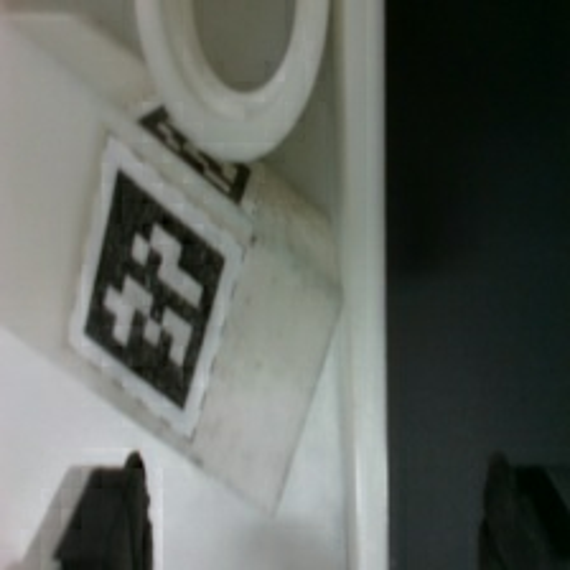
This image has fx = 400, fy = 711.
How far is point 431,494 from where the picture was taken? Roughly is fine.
About 120 mm.
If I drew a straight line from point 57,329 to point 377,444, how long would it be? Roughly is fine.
63 mm
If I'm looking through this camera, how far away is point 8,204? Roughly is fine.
Roughly 71 mm from the viewpoint.
